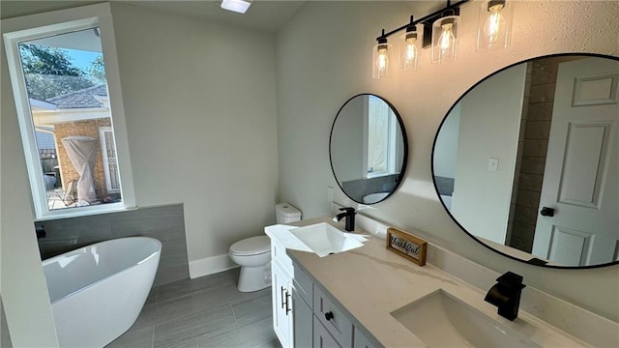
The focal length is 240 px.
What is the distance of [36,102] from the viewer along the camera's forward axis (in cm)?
222

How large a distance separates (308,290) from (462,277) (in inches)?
28.0

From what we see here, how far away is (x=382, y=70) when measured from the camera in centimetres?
133

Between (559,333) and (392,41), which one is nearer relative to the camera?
(559,333)

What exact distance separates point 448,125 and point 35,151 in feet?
10.9

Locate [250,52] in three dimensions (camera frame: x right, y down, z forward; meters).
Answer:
(-0.66, -1.35, 2.72)

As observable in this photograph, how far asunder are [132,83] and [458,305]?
116 inches

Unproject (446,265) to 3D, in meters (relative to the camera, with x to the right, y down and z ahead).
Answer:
(0.64, 0.43, 1.14)

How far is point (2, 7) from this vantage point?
1929mm

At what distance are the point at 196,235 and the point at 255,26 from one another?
2.37 metres

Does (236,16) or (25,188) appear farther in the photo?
(236,16)

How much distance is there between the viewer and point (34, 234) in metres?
0.94

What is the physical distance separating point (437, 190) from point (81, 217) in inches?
117

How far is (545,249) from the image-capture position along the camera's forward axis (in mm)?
849

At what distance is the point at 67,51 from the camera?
88.0 inches

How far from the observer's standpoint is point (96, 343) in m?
1.79

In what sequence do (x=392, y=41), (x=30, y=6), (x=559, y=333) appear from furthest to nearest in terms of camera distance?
(x=30, y=6) > (x=392, y=41) > (x=559, y=333)

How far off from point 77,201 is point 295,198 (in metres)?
2.12

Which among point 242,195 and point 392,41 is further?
point 242,195

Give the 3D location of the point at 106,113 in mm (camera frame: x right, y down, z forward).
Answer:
(-1943, -580, 2346)

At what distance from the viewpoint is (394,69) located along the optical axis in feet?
4.43

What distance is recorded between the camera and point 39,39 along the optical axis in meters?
2.17

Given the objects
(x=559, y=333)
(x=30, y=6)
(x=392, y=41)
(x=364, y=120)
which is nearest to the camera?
(x=559, y=333)
